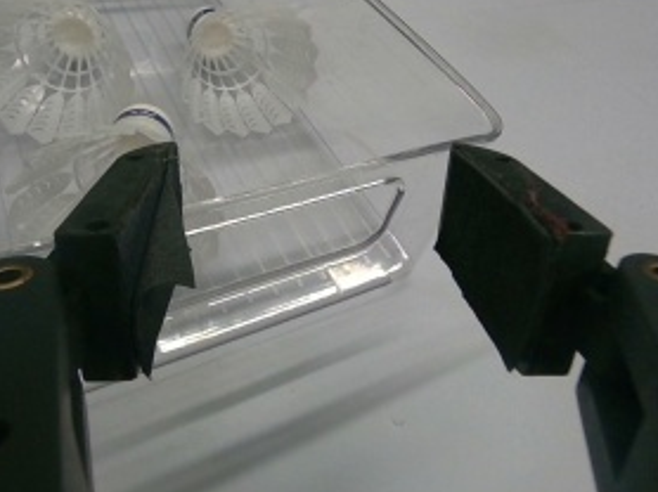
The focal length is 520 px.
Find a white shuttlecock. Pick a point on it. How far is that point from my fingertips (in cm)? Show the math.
Where the fingertips would meet: at (312, 193), depth ≈ 10.8 cm
White shuttlecock: at (252, 50), depth ≈ 25.0 cm
Ahead = object depth − fingertip depth = 25.0 − 10.8 = 14.2 cm
Right of the fingertips ≈ -2.3 cm
Down from the fingertips ≈ -7.6 cm
Distance = √(ahead² + right² + down²) = √(14.2² + (-2.3)² + (-7.6)²) = 16.3 cm
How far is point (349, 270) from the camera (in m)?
0.207
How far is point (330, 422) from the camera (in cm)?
16.5
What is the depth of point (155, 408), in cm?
15.8
